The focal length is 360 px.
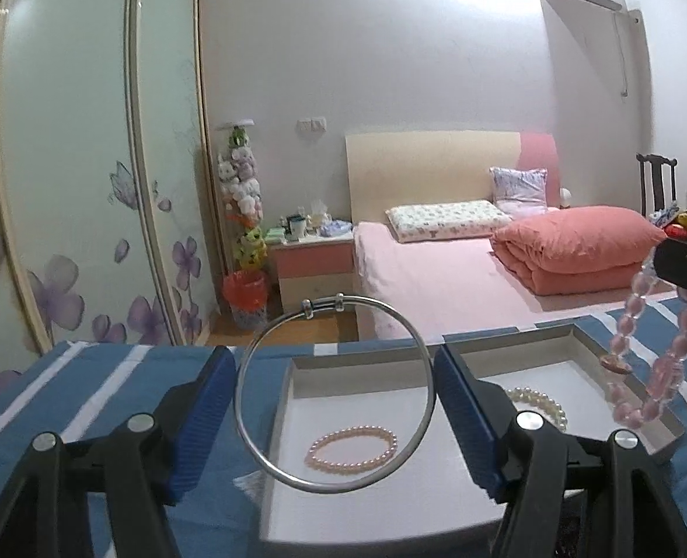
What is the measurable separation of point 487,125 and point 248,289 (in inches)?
73.48

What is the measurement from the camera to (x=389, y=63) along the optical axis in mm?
1979

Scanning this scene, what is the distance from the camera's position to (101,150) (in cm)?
104.1

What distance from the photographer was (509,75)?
1.994 metres

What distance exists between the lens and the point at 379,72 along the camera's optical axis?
1.998 metres

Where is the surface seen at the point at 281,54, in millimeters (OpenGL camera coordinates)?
(-394, 1423, -1936)

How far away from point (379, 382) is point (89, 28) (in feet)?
4.820

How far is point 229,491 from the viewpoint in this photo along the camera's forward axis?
23.5 centimetres

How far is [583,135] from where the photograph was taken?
2125 mm

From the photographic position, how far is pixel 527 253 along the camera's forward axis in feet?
4.159

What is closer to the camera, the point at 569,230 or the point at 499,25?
the point at 569,230

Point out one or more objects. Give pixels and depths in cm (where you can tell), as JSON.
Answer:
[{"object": "pink pearl bracelet", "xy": [353, 449]}, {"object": "bed", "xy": [431, 267], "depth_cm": 151.2}, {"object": "shallow grey tray", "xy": [372, 541], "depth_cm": 16.2}, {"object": "wardrobe", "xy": [45, 162], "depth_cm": 74.3}, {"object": "folded salmon quilt", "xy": [579, 247], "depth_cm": 107.9}, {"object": "silver bangle", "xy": [243, 378]}]

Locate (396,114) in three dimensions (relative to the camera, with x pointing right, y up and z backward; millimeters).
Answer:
(339, 1043, -2095)

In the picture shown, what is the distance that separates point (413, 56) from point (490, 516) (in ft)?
7.895

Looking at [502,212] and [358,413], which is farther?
[502,212]

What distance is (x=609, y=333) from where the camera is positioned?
37.9cm

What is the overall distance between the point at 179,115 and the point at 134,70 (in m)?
0.545

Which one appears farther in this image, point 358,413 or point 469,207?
point 469,207
